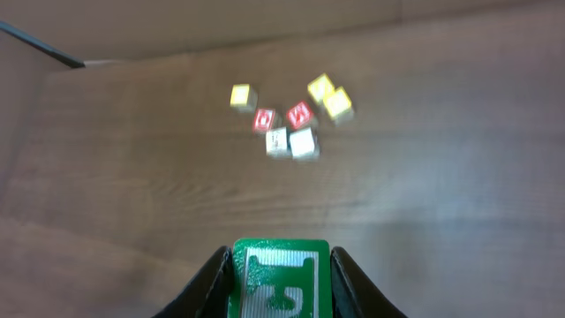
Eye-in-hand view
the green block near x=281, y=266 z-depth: 8.8cm
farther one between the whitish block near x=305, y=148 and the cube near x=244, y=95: the cube
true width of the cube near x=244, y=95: 4.0cm
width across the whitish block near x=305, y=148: 3.5cm
